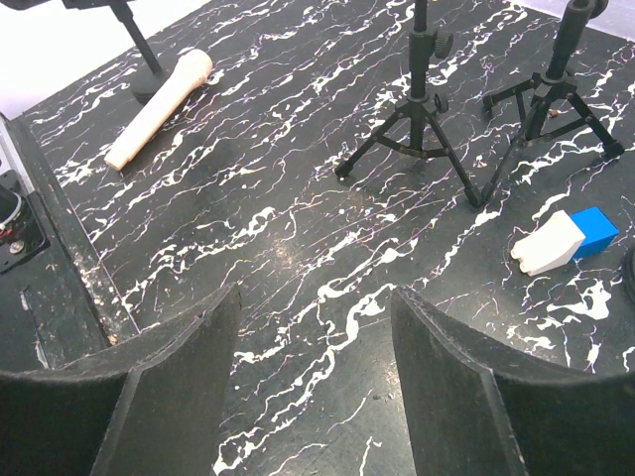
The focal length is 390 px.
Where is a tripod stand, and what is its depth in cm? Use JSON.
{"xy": [418, 109], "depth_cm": 39.2}
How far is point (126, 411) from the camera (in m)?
0.062
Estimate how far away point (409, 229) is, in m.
0.420
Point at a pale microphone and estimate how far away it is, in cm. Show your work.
Location: (192, 69)
Endpoints: (106, 161), (207, 54)
Apparent size = √((207 − 106)² + (161 − 54)²) = 147 px
Physical size ≈ 23.1 cm
Depth = focal length × physical size ÷ apparent size = 390 × 23.1 ÷ 147 = 61.3 cm
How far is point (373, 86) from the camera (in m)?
0.553
